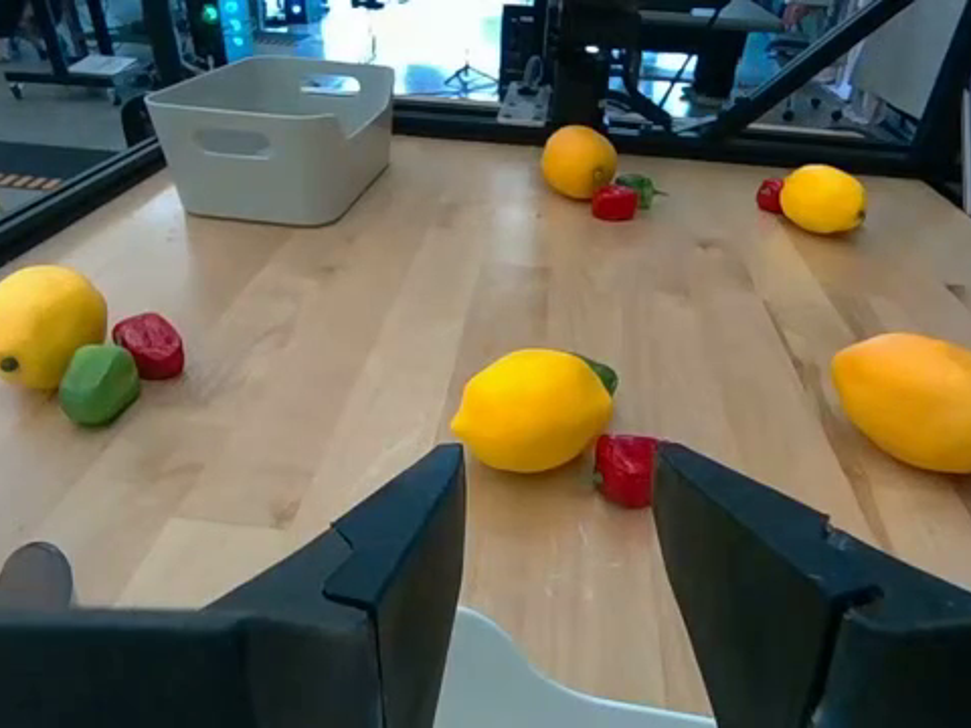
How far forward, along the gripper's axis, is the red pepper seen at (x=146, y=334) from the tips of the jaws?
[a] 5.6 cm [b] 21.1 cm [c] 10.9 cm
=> [b] 21.1 cm
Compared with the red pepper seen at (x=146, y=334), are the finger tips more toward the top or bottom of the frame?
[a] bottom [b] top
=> [a] bottom
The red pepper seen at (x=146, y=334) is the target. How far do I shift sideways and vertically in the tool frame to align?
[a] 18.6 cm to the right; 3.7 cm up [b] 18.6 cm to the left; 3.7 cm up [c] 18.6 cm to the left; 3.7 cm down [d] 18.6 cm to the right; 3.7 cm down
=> [c] 18.6 cm to the left; 3.7 cm down
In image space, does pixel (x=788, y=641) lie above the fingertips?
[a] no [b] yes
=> [a] no
